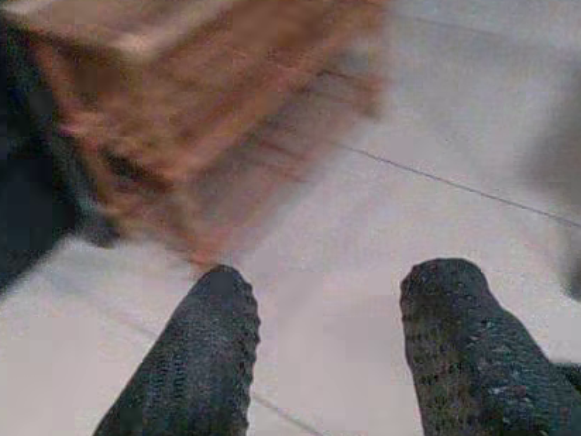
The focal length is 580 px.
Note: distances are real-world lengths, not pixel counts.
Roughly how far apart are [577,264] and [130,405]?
96.4 cm

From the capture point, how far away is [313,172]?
106.6cm

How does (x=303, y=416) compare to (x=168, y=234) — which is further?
(x=168, y=234)

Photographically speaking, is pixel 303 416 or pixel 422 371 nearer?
pixel 422 371

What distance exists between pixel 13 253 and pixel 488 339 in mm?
951

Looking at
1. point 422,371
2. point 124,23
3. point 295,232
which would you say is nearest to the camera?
point 422,371

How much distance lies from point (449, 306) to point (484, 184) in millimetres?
999

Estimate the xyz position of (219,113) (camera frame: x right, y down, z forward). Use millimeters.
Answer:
(-103, -150, 840)

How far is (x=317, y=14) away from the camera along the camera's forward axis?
996mm

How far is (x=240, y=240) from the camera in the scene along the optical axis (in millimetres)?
966

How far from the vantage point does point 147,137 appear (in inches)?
30.81

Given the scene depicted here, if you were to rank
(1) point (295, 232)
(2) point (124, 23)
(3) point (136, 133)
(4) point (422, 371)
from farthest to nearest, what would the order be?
(1) point (295, 232)
(3) point (136, 133)
(2) point (124, 23)
(4) point (422, 371)

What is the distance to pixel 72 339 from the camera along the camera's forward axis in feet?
2.802

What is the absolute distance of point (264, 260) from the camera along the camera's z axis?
93.4cm

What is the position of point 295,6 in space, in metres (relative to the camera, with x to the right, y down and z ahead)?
(0.009, -0.365, 1.015)

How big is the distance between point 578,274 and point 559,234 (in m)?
0.122

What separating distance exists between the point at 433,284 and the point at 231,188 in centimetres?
94.0

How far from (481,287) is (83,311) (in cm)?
88.4

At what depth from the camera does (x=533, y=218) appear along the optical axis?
0.968 meters

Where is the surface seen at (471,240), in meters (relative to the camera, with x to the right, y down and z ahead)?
(0.296, 0.038, 0.941)

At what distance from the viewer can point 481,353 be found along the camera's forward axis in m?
0.068

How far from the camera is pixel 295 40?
94.0 cm
